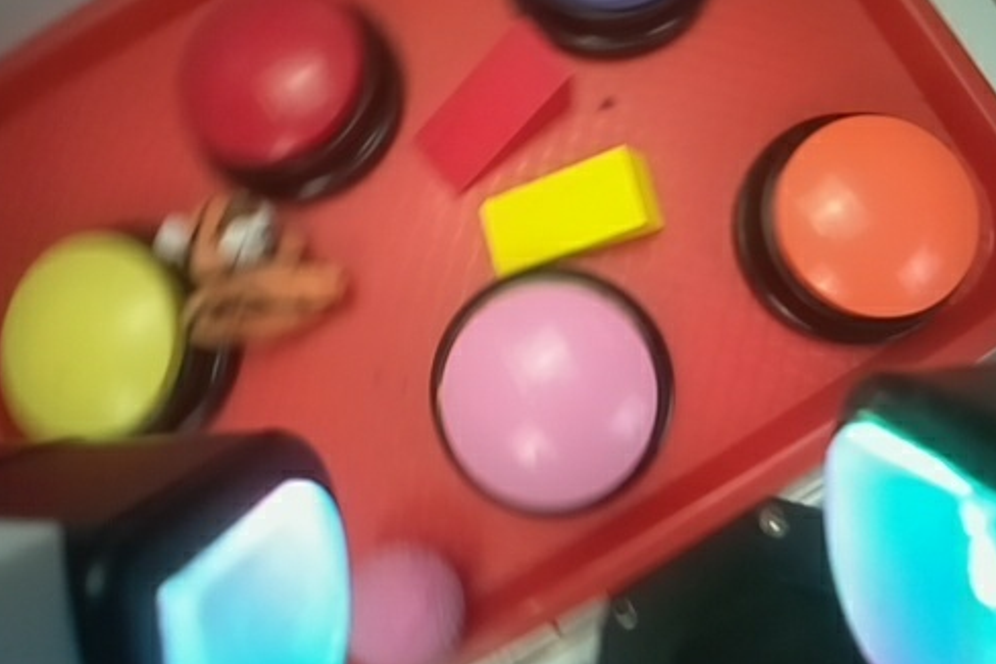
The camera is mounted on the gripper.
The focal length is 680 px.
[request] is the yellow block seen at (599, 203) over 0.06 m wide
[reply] No
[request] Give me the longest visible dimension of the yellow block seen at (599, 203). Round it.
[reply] 0.07 m
